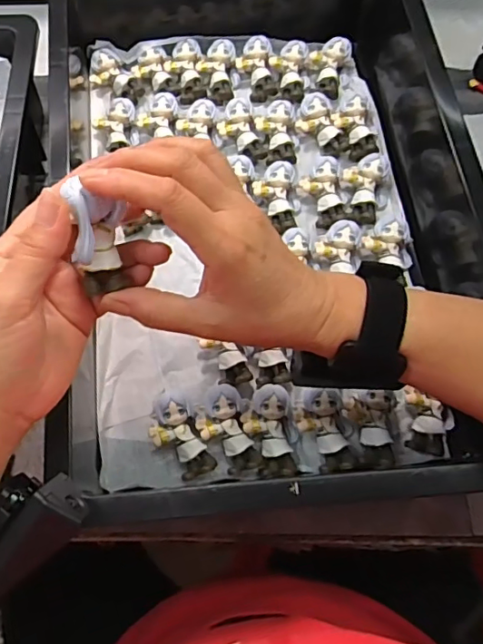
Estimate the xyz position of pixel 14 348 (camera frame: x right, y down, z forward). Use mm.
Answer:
(-104, 11, 228)

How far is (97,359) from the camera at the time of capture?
1.276 ft

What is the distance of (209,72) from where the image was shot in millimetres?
475

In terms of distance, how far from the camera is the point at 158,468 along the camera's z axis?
38.2cm

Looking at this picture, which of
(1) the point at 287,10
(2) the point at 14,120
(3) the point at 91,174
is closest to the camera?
(3) the point at 91,174

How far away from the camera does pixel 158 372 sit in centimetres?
40.4

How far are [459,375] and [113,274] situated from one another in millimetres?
185

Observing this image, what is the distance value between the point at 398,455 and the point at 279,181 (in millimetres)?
231

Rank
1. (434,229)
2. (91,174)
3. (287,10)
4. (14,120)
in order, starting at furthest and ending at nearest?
(287,10) > (434,229) > (14,120) > (91,174)

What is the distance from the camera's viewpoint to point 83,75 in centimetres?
46.5

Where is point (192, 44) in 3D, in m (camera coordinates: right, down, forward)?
(-0.047, -0.260, 0.474)

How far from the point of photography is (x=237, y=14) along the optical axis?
495 mm

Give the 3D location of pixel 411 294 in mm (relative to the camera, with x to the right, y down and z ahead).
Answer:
(91, -17, 303)

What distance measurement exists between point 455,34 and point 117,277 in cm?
44.7

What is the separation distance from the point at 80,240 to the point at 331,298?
0.450 ft

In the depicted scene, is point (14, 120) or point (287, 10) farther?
point (287, 10)

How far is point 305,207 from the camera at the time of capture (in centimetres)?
45.9

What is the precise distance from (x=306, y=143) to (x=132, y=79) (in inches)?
6.67

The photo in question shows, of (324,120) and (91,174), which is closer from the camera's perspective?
(91,174)

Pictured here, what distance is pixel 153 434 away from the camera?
369mm

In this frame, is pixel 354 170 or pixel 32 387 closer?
pixel 32 387

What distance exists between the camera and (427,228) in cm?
44.9

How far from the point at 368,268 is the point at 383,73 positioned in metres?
0.285
